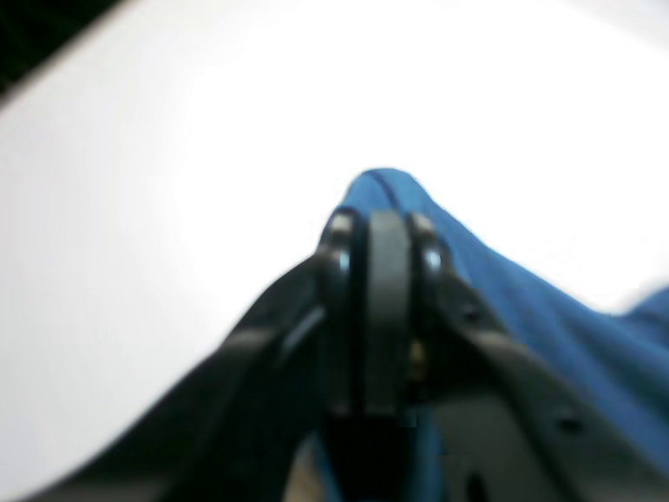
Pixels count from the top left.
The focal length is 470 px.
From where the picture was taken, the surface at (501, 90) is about 13.6 in away.
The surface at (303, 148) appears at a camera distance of 12.0 in.
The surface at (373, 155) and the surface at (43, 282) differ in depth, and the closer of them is the surface at (43, 282).
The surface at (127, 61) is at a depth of 12.9 in.
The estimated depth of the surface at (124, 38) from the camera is 13.3 in.
